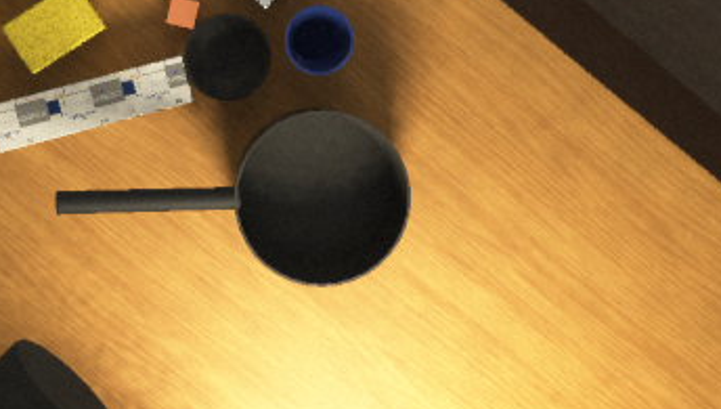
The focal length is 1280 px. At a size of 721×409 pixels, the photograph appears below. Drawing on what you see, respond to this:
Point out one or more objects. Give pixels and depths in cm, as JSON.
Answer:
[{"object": "cup", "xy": [319, 40], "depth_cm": 129.8}]

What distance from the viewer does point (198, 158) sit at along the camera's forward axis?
51.27 inches

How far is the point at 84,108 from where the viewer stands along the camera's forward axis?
4.091 ft

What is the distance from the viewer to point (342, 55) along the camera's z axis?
124.5 centimetres

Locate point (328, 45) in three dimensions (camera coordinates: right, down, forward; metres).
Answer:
(-0.033, -0.162, 1.300)

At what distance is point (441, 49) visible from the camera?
1.319 metres

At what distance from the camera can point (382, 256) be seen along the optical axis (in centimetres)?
124.7

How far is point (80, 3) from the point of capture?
1.235 metres

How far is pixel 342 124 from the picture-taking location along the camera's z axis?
131.2 centimetres

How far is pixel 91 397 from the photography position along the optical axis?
98.9 centimetres
